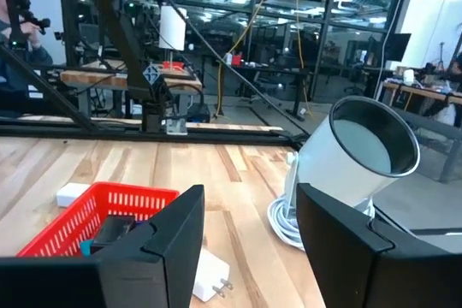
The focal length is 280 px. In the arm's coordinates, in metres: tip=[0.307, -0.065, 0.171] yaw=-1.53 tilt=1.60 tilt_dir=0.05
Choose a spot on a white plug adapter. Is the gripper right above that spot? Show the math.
White plug adapter: at (210, 278)
Where the gripper would land: below the picture
Offset right in the picture: about -0.019 m
Offset up in the picture: about 0.125 m
Picture right, in the arm's axes = (cos(yaw), sin(yaw)) = (cos(-1.53), sin(-1.53)) = (0.041, -0.999)
Picture up, in the arm's axes = (-sin(yaw), cos(yaw)) = (0.999, 0.041)
Move = offset right * picture right + offset up * picture up = -0.019 * (0.041, -0.999) + 0.125 * (0.999, 0.041) = (0.124, 0.024) m
Target = tip + move = (0.307, -0.065) + (0.124, 0.024) = (0.431, -0.041) m
Length of the move = sqrt(0.124^2 + 0.024^2) = 0.126 m
Lined up (within 0.02 m)? 0.126 >= 0.02, so no
